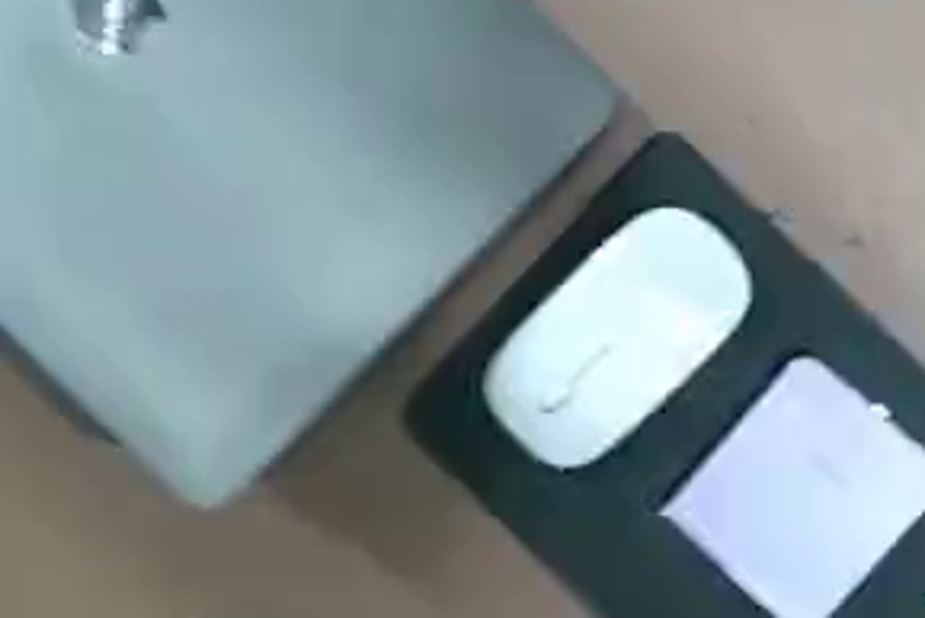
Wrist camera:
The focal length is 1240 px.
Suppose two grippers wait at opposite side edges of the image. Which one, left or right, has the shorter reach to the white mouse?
right
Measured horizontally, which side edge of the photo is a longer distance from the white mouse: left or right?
left
